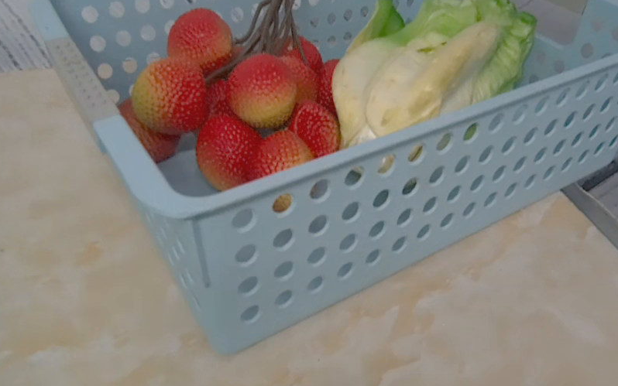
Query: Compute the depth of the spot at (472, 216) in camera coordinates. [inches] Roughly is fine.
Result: about 10 inches
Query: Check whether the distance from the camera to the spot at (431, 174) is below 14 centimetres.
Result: no
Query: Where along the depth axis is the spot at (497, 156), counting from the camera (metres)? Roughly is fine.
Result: about 0.24 metres
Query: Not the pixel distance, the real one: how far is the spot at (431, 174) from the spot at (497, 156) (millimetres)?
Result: about 42 millimetres
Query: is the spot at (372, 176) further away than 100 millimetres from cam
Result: yes
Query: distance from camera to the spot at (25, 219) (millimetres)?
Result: about 275 millimetres
